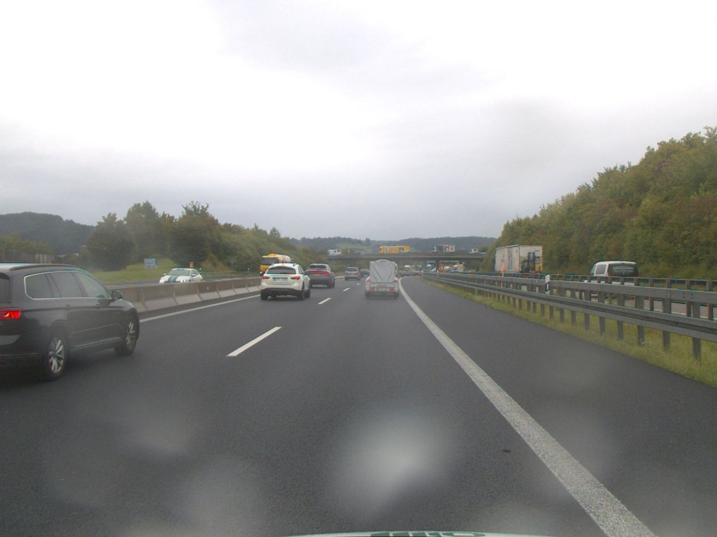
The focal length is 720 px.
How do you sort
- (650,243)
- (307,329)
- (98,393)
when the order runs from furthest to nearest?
(650,243), (307,329), (98,393)

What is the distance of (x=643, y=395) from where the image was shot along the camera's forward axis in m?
8.74

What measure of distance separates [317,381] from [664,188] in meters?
65.4

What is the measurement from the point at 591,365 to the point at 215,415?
259 inches

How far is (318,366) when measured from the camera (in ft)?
37.0

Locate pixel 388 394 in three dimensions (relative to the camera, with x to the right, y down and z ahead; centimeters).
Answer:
(37, 145, 876)

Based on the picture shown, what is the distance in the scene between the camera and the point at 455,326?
19.0 meters

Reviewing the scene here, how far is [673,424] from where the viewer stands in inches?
279

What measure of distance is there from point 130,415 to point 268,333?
8981 mm

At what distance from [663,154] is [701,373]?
74.7 m

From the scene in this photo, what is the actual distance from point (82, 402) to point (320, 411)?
8.68 feet

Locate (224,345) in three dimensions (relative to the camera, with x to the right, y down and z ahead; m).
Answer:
(-2.52, 1.39, 13.77)

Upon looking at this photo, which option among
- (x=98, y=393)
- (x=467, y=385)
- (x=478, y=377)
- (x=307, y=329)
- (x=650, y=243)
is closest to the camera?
(x=98, y=393)

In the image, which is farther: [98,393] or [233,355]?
[233,355]

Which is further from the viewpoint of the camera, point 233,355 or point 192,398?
point 233,355

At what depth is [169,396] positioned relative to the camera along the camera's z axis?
8.36 meters

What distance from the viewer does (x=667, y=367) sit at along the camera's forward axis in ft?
37.4

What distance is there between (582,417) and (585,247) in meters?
74.3

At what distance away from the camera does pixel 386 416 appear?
7.34 m

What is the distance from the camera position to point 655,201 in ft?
195

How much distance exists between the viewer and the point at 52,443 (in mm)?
6285

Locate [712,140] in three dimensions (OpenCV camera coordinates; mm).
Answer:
(30838, -10619, 61662)

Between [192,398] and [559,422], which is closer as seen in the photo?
[559,422]
